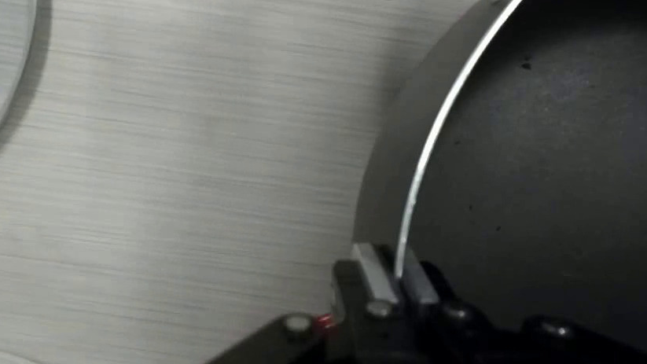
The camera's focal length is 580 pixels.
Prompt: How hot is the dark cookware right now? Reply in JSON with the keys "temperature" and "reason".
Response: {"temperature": null, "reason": "The photo can't show how hot or cold the cookware is."}

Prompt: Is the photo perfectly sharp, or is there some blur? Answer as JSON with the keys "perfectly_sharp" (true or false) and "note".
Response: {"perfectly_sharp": false, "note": "The image is somewhat soft, with the gripper at the bottom edge looking blurry."}

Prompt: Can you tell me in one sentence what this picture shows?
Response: A gripper's jaws are closed around the thin rim of a dark pan or pot that sits on a light grey, streaked surface, with part of a round-edged object at the upper left.

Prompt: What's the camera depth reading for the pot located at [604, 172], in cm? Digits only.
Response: 22.3

